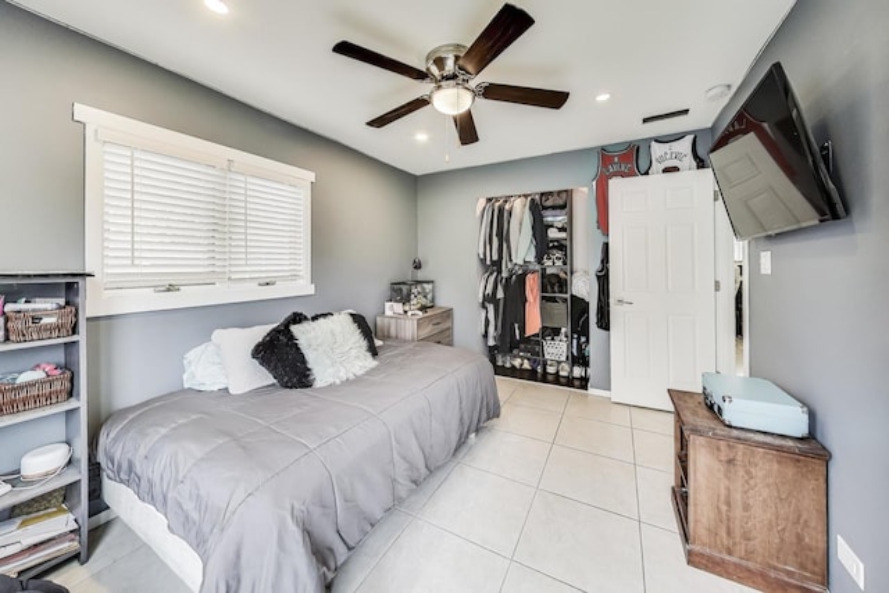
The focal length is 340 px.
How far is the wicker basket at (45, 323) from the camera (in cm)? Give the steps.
Edge pixels: (5, 328), (77, 320)
Physical span ~ 30.6 cm
Span in pixels = sqrt((77 - 5)**2 + (328 - 320)**2) = 72 px
Depth = focal length * physical span / span in pixels = 340 * 30.6 / 72 = 144.5 cm
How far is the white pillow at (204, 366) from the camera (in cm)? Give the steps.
Edge pixels: (210, 340), (210, 391)
Physical span ~ 31.1 cm
Span in pixels = 391 - 340 = 51 px
Depth = focal length * physical span / span in pixels = 340 * 31.1 / 51 = 207.3 cm
